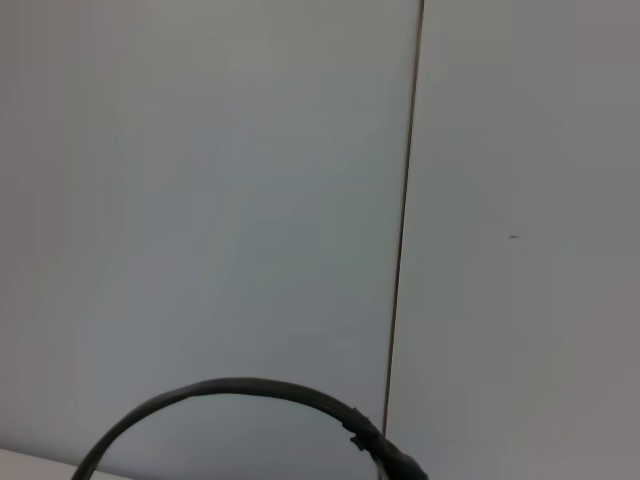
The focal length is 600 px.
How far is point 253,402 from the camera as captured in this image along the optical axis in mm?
462

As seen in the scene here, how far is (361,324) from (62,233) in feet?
0.861

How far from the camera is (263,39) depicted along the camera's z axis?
45.6 cm

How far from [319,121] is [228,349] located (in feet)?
0.613

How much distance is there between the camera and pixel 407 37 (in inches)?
16.81

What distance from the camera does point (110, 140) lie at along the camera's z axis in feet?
1.614

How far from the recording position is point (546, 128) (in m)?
0.404

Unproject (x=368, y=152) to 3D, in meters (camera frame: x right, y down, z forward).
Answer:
(0.030, -0.064, 0.436)

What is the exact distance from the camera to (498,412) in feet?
1.359

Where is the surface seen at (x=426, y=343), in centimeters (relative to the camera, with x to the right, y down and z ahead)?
(7.0, 7.2, 42.7)

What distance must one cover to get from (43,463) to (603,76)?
508 mm

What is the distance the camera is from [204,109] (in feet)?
1.541

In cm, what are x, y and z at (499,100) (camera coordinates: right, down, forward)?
(11.7, -9.5, 41.1)

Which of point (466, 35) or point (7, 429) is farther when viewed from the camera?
point (7, 429)

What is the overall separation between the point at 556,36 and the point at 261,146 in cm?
21.7

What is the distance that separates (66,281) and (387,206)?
27.6cm

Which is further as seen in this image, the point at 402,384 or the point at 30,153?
the point at 30,153

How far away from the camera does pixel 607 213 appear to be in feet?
1.297

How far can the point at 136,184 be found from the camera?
0.487m

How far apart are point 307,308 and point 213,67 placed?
0.650 feet
